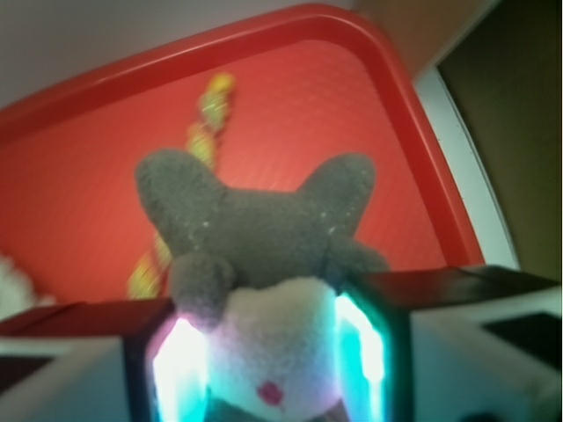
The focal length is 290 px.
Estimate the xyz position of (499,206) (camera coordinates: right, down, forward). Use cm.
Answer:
(17.5, -0.7, 20.8)

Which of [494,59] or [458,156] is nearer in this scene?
[494,59]

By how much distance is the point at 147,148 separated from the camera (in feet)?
0.66

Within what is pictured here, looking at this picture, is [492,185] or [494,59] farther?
[492,185]

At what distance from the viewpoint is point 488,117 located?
19.3 cm

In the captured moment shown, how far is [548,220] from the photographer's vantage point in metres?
0.17

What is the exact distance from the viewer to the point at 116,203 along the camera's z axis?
0.642 feet

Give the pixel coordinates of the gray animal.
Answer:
[264,255]

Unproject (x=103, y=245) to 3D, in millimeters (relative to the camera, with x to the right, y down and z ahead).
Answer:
(-111, 21, 193)

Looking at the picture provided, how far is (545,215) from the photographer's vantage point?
174 mm

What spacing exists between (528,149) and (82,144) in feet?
0.99

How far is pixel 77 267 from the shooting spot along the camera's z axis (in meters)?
0.19

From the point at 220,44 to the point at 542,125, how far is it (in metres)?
0.21

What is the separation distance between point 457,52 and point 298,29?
116 mm

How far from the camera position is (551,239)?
0.17 m

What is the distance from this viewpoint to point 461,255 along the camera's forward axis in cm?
18.5

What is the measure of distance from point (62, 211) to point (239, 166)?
0.418ft
